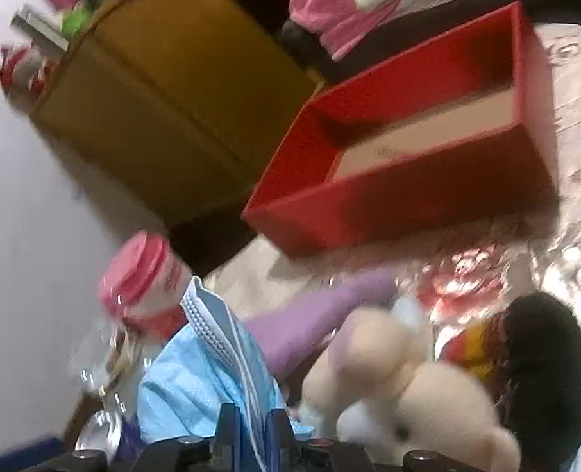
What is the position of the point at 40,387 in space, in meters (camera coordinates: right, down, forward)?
(-0.614, 0.357, 1.016)

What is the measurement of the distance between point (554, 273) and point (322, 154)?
326 mm

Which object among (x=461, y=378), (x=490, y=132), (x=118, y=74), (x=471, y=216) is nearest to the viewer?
(x=461, y=378)

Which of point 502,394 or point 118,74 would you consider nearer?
point 502,394

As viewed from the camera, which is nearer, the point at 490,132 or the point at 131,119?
the point at 490,132

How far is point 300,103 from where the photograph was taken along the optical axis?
116.1cm

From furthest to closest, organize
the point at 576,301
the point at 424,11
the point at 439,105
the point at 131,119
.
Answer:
the point at 131,119 > the point at 424,11 > the point at 439,105 > the point at 576,301

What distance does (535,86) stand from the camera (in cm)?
30.4

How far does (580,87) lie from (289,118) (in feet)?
2.751

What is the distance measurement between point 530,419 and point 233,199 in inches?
37.57

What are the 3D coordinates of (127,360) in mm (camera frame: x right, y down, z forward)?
(-122, 91, 334)

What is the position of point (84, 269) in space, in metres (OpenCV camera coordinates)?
(-0.531, 0.076, 1.161)

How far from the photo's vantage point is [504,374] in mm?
190

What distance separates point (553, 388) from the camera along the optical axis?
0.178 m

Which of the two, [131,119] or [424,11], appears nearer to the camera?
[424,11]

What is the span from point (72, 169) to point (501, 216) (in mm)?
1134

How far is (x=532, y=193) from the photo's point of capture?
0.959 feet

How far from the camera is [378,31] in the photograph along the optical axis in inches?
22.73

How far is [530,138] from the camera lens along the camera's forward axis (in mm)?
260

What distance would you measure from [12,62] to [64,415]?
3.008 feet

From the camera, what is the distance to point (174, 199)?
46.76 inches

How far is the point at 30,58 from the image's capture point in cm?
103.2

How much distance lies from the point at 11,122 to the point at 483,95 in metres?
1.127
